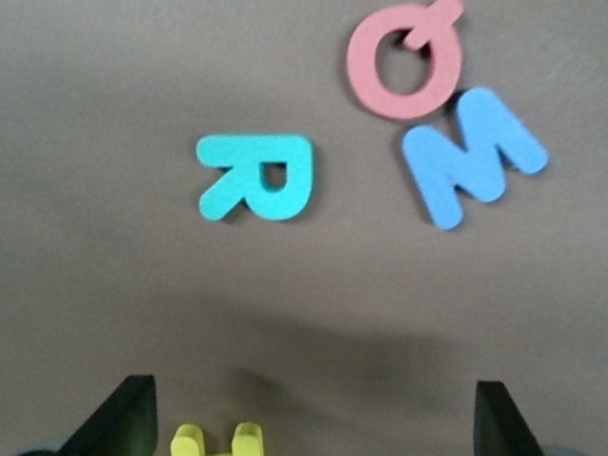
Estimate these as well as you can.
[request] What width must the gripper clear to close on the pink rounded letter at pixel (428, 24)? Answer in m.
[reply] I'd estimate 0.03 metres.
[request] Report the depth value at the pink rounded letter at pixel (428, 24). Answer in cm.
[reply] It's 15 centimetres away.
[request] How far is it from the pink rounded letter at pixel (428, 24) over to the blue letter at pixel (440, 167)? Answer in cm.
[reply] Roughly 4 centimetres in a straight line.
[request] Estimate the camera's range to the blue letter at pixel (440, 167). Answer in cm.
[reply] Around 16 centimetres.
